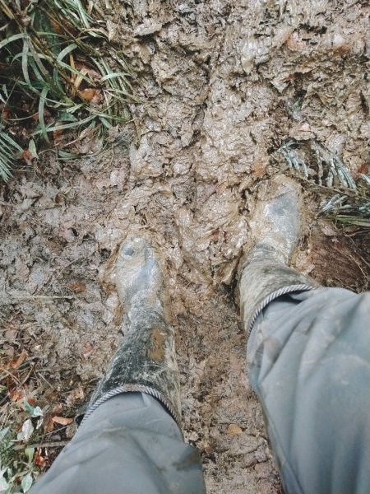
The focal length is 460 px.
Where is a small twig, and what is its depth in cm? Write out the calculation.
Location: (50, 444)
Opposite edges: (30, 446), (67, 443)
Apparent span = sqrt((67 - 30)^2 + (446 - 443)^2) = 37 px
Physical span ≈ 7.8 cm
Distance from the camera = focal length * physical span / apparent span = 460 * 7.8 / 37 = 97.0 cm
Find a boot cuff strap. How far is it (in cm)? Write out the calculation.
Location: (134, 390)
Opposite edges: (97, 399), (172, 405)
Apparent span = sqrt((172 - 97)^2 + (405 - 399)^2) = 75 px
Physical span ≈ 11.7 cm
Distance from the camera = focal length * physical span / apparent span = 460 * 11.7 / 75 = 71.8 cm
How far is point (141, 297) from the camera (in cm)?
96.2
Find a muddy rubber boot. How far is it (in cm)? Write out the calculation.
Location: (141, 333)
Opposite edges: (140, 237), (143, 392)
Apparent span = sqrt((143 - 140)^2 + (392 - 237)^2) = 155 px
Physical span ≈ 29.1 cm
Distance from the camera = focal length * physical span / apparent span = 460 * 29.1 / 155 = 86.4 cm
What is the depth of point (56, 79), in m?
0.82
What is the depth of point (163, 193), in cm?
95.9
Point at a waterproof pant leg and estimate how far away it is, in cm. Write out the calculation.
Location: (126, 454)
Opposite edges: (35, 483), (193, 447)
Apparent span = sqrt((193 - 35)^2 + (483 - 447)^2) = 162 px
Physical span ≈ 21.4 cm
Distance from the camera = focal length * physical span / apparent span = 460 * 21.4 / 162 = 60.8 cm
